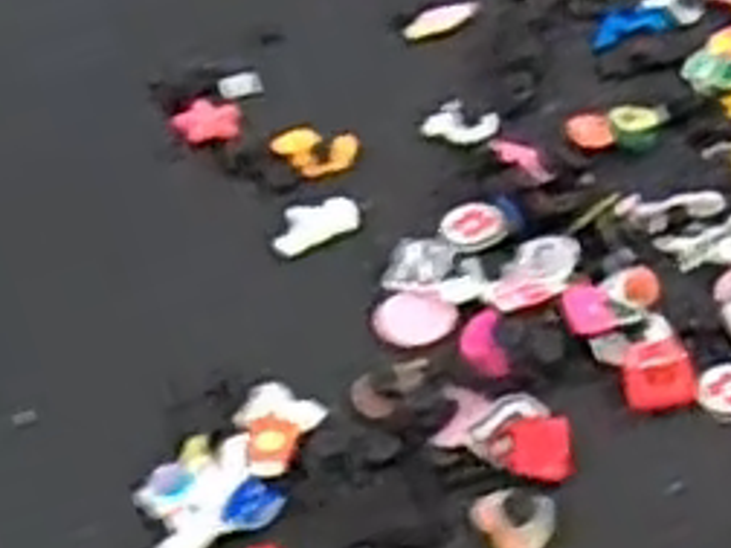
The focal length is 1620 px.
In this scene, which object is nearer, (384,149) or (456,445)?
(456,445)

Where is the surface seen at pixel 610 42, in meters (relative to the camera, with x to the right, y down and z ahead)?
(0.105, -0.100, 0.690)

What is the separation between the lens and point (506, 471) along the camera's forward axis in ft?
1.708

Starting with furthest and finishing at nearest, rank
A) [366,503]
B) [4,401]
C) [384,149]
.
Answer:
[384,149]
[4,401]
[366,503]

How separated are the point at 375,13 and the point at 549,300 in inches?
8.57

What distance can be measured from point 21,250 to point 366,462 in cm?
17.8

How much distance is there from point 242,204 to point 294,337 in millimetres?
81

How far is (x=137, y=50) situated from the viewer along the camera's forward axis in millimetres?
723

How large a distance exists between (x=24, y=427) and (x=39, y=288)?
69mm

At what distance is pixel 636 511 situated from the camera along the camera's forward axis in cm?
50.5

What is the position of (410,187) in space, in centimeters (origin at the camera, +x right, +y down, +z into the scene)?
(1.8, -3.4, 63.7)

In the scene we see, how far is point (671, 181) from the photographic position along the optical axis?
0.609 m

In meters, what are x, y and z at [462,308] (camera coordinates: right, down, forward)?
(0.035, 0.012, 0.578)

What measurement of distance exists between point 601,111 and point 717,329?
0.128 m

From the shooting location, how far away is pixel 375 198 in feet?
2.090

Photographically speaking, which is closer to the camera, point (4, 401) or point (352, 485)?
point (352, 485)

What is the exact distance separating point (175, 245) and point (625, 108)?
0.607 ft

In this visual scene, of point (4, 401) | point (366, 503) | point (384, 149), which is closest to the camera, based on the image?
point (366, 503)

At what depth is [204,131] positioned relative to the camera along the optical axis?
26.55 inches

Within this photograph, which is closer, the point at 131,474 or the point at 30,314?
the point at 131,474

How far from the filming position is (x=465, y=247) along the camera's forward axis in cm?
59.9

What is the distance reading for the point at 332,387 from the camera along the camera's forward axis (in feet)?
1.853

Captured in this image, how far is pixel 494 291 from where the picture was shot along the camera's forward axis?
1.892 ft
